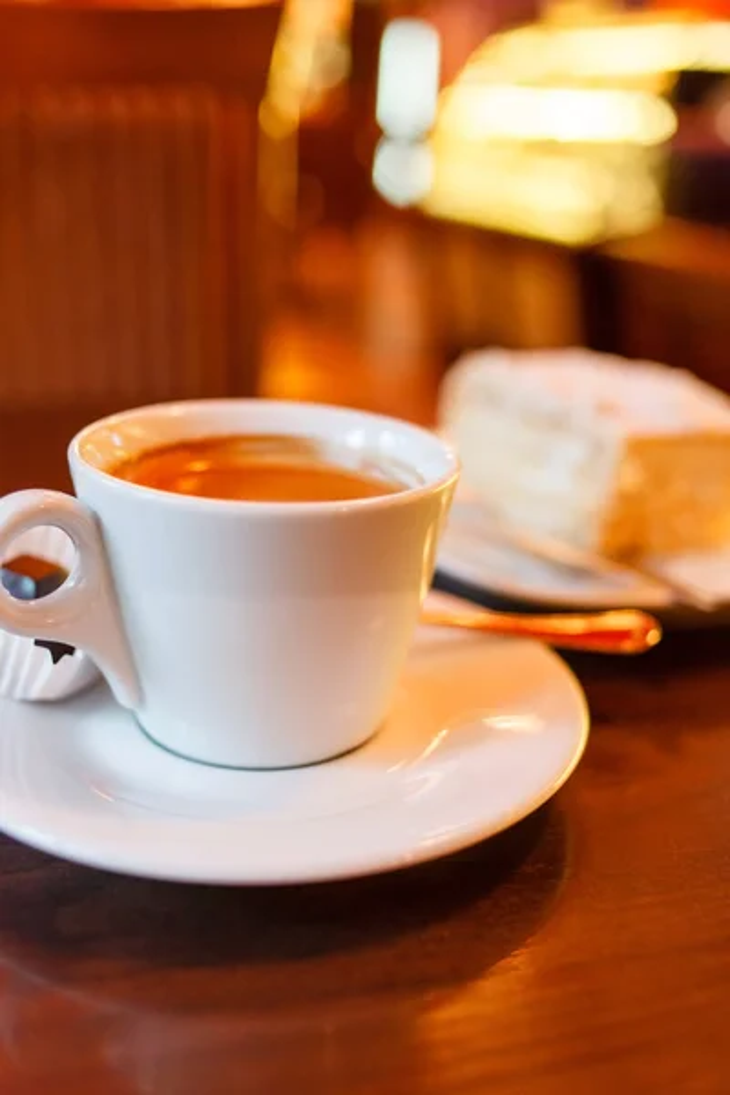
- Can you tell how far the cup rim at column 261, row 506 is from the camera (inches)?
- About 16.1 inches.
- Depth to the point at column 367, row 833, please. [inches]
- About 15.8 inches.
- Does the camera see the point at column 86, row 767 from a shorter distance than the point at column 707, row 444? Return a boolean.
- True
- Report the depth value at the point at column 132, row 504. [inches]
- About 16.2 inches.
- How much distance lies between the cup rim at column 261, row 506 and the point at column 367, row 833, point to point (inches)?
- About 2.9 inches.
